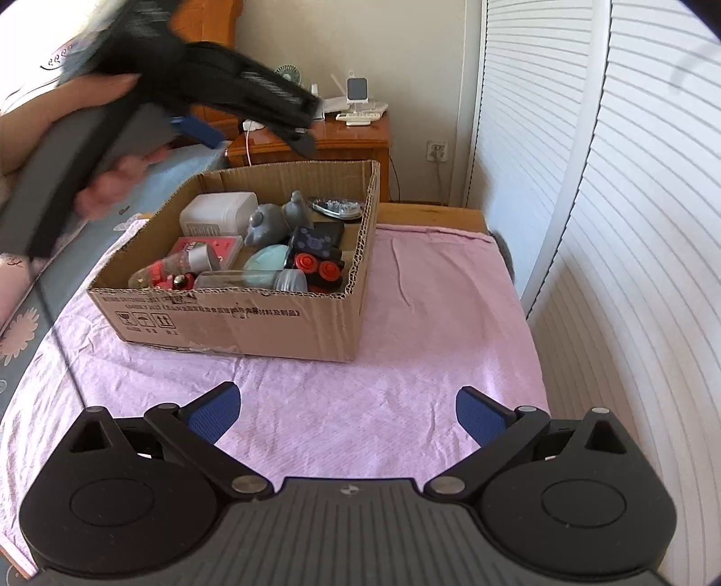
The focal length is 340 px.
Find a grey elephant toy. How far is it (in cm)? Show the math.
Pixel: (270, 221)
Opposite edges: (247, 232), (307, 208)
Size in the image = √((307 − 247)² + (232 − 208)²) = 65 px
Real size ≈ 6.6 cm
Distance = focal length × real size ÷ size in the image = 340 × 6.6 ÷ 65 = 34.5 cm
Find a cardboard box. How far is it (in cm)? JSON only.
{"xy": [235, 315], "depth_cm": 23.6}
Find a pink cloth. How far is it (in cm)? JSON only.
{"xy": [405, 383], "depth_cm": 25.4}
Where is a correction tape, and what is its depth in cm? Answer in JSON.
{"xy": [335, 207], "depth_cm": 39.5}
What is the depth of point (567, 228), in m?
0.465
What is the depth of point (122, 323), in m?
0.266
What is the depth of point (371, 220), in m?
0.312
